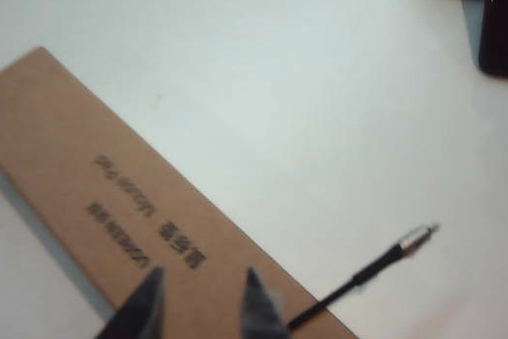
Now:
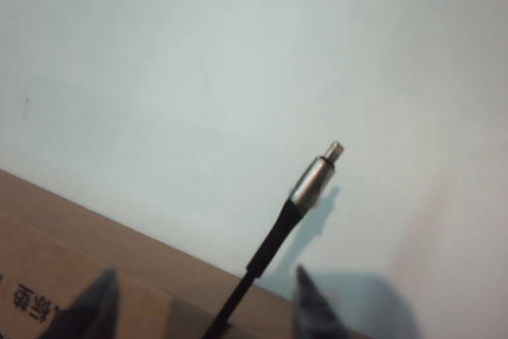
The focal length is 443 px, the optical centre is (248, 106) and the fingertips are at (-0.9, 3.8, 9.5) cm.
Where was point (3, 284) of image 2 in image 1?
[155, 215]
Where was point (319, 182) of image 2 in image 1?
[419, 242]
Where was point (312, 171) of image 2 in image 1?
[418, 233]
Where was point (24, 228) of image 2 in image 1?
[185, 185]
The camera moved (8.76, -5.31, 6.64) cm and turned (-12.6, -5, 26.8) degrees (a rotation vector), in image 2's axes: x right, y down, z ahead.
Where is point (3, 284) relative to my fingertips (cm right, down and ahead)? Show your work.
Same point in image 1: (155, 215)
Lens distortion: small
Corrected for the turn = (155, 215) rotated by (12.6, 5, -26.8) degrees = (230, 138)
Shift in x = 230 - 3 = 227 px
Pixels from centre = 230 - 248 = -18 px
Depth = (focal length * move right - pixels from centre * move ahead) / shift = (443 * 8.76 - (-18) * 6.64) / 227 = (3880.68 - (-119.52)) / 227 = 4000.2 / 227 = 17.6 cm
Right of the camera = (x - centre x) * depth / focal length = (3 - 248) * 17.6 / 443 = -9.7 cm
Down from the camera = (y - centre y) * depth / focal length = (284 - 106) * 17.6 / 443 = 7.1 cm
Offset = (right, down, depth) - fingertips = (-9.7, 7.1, 17.6) - (-0.9, 3.8, 9.5) = (-8.8, 3.3, 8.1) cm
If I closed now, would that point be between the fingertips? no
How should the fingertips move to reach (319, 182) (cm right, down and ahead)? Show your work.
Same point in image 1: (419, 242)
Lens distortion: small
Corrected for the turn = (419, 242) rotated by (12.6, 5, -26.8) degrees = (482, 46)
Shift in x = 482 - 319 = 163 px
Pixels from centre = 482 - 248 = 234 px
Depth = (focal length * move right - pixels from centre * move ahead) / shift = (443 * 8.76 - 234 * 6.64) / 163 = (3880.68 - 1553.76) / 163 = 2326.92 / 163 = 14.3 cm
Right of the camera = (x - centre x) * depth / focal length = (319 - 248) * 14.3 / 443 = 2.3 cm
Down from the camera = (y - centre y) * depth / focal length = (182 - 106) * 14.3 / 443 = 2.5 cm
Offset = (right, down, depth) - fingertips = (2.3, 2.5, 14.3) - (-0.9, 3.8, 9.5) = (3.2, -1.3, 4.8) cm
If I closed now, would that point be between the fingertips? no
